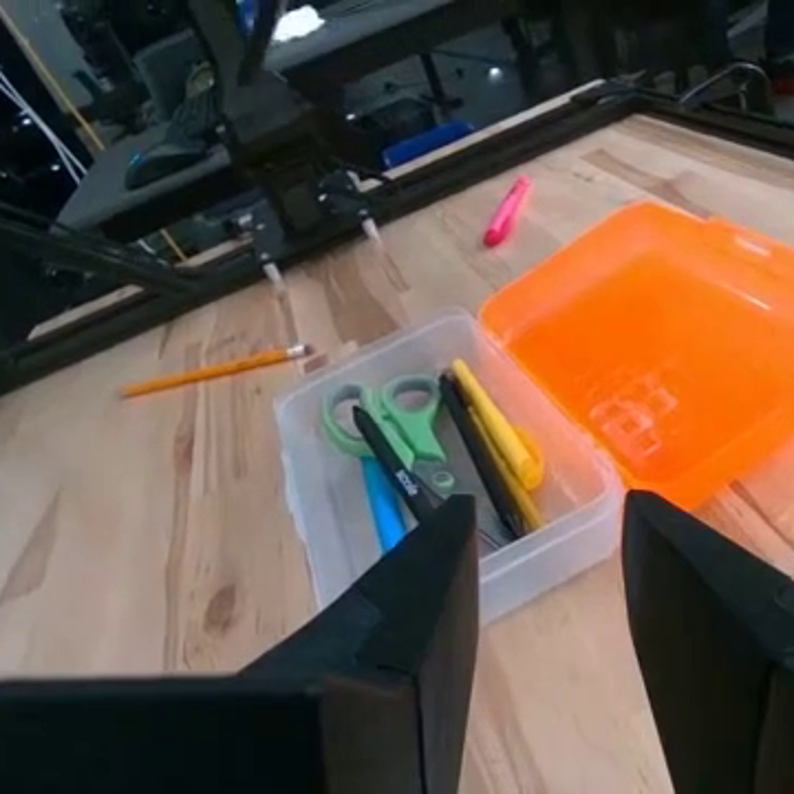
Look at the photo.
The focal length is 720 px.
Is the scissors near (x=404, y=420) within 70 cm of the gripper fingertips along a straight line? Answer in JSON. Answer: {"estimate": true}
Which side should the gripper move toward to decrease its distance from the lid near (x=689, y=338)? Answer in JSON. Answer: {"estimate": "right"}
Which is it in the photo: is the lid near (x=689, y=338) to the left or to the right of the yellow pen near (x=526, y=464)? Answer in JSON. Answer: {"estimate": "right"}
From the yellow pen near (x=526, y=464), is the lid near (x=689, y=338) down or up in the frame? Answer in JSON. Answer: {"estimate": "up"}
